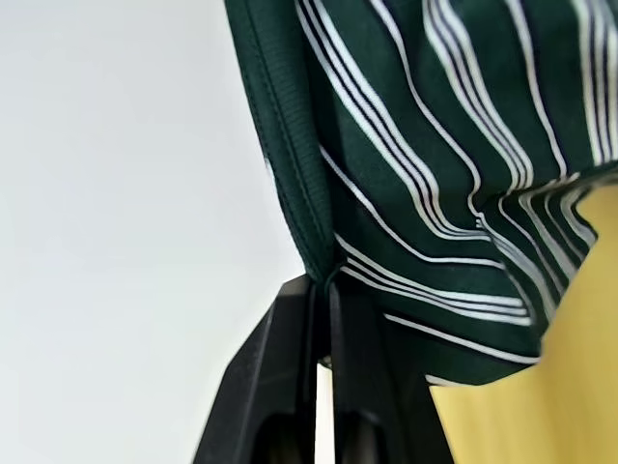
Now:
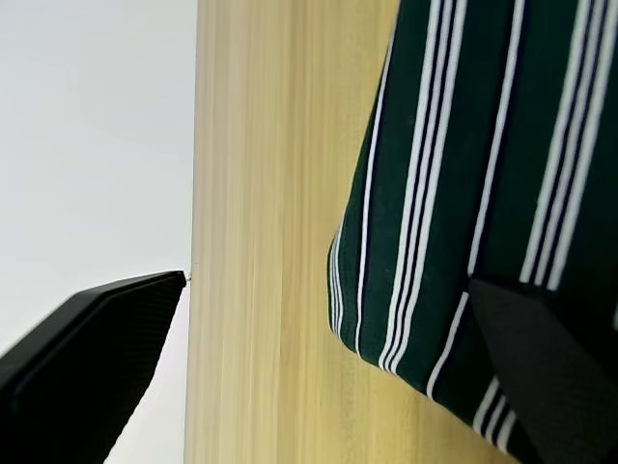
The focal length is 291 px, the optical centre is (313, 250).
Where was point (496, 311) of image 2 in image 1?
on the gripper
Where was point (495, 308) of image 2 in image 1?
on the gripper
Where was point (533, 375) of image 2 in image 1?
on the gripper
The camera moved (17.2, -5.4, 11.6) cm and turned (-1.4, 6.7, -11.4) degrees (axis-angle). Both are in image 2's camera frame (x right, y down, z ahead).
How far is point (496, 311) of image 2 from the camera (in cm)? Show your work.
In image 1: it moves with the camera, so can't triangulate
Estimated depth ≈ 7.1 cm
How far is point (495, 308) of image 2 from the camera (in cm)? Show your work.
In image 1: it moves with the camera, so can't triangulate
Estimated depth ≈ 7.1 cm
